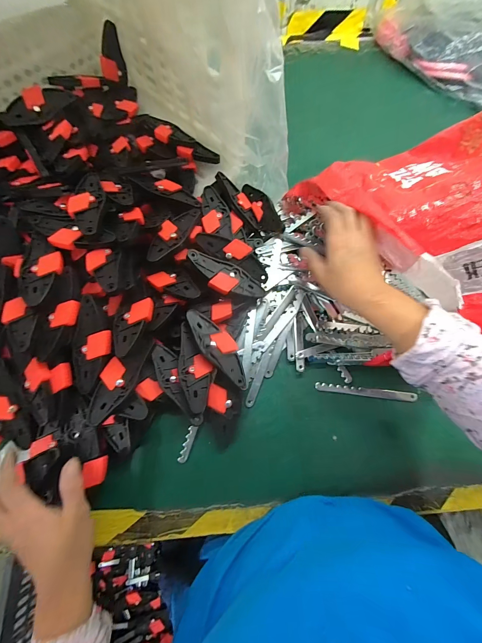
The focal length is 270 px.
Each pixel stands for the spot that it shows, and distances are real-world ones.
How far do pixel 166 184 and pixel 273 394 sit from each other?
37.8 centimetres

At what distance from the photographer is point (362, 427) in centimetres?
39.5

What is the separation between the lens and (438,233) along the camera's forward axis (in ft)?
1.23

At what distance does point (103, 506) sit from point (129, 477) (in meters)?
0.04

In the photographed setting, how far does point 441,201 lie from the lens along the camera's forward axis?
363 millimetres

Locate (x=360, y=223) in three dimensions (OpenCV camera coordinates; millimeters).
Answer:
(158, -129, 360)

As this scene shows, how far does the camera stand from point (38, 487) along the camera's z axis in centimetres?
34.3

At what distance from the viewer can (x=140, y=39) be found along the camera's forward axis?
44.3 centimetres

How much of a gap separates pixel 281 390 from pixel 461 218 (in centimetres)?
33.4

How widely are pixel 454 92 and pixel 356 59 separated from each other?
23.7 cm

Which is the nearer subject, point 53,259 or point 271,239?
point 53,259

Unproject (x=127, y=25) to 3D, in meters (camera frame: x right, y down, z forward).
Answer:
(-0.183, -0.478, 0.442)

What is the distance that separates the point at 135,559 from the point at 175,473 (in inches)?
26.54

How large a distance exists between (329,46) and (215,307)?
0.72 meters

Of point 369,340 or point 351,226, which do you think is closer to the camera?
point 351,226

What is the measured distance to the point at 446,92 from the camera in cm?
59.5

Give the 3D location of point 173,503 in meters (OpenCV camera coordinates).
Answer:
(-0.089, 0.240, 0.362)

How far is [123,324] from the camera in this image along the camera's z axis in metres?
0.36

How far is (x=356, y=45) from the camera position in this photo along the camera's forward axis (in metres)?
0.65

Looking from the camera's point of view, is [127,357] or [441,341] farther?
[127,357]

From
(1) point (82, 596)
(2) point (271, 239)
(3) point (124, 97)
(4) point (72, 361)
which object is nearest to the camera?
(1) point (82, 596)

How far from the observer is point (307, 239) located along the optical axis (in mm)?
468

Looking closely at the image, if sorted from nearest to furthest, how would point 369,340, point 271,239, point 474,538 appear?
point 369,340 → point 271,239 → point 474,538
